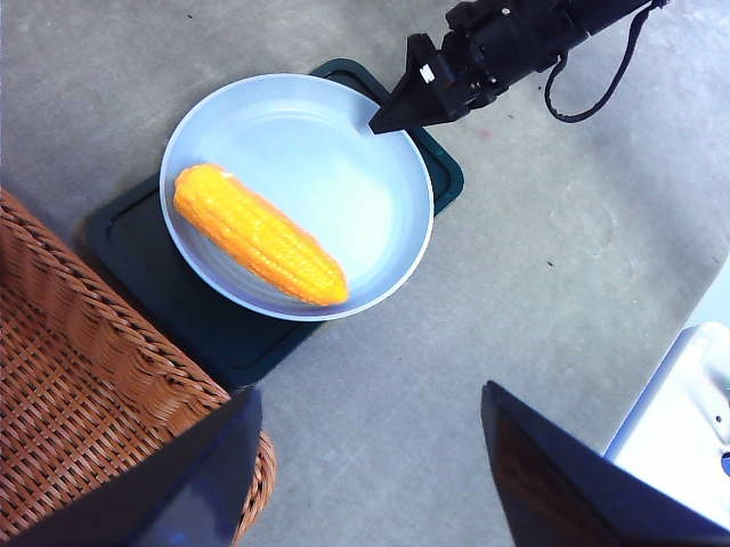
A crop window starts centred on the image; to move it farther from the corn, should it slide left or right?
Right
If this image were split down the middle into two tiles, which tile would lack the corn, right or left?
Right
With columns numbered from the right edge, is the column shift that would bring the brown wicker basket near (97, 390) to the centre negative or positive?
Negative
